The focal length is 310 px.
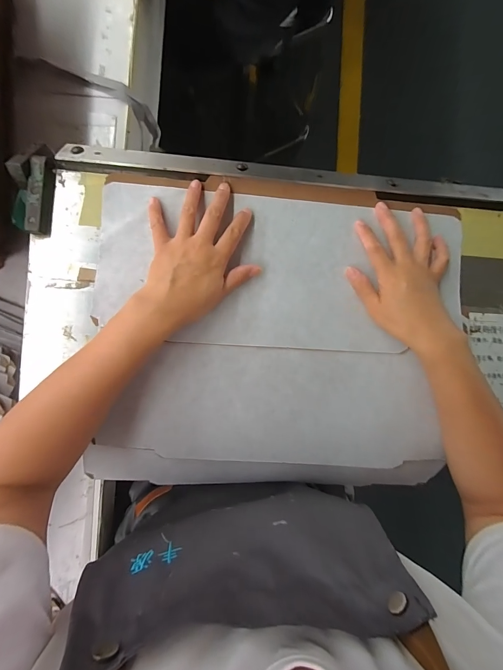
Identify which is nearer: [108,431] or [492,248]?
[108,431]

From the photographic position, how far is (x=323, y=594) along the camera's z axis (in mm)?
220

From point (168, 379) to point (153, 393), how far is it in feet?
0.071

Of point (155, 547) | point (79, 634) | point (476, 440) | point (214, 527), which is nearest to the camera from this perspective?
point (79, 634)

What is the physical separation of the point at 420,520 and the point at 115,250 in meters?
0.560

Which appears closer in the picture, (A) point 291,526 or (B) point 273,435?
(A) point 291,526

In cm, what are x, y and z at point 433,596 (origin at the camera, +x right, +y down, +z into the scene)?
(14.1, 20.2, 23.7)

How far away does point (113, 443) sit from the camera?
33.4 cm

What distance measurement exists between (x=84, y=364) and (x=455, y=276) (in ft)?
1.398

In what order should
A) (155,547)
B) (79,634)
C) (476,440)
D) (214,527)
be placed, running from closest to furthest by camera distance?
1. (79,634)
2. (155,547)
3. (214,527)
4. (476,440)

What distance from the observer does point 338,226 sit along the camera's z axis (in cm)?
37.1

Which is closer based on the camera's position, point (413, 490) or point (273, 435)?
point (273, 435)

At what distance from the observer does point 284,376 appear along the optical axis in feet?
1.145

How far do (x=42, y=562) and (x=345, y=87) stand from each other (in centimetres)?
156.4

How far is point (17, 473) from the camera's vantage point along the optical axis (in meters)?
0.250

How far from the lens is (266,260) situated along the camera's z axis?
14.17 inches

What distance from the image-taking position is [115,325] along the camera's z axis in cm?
28.2

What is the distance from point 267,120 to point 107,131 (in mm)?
827

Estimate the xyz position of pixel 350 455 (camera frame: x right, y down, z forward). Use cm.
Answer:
(11.6, 14.1, 35.9)

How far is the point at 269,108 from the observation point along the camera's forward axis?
1065 mm

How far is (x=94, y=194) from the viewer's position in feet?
1.127

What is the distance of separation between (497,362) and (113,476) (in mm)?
486

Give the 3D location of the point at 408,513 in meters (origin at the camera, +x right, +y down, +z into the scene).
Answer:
(0.241, 0.275, 0.473)
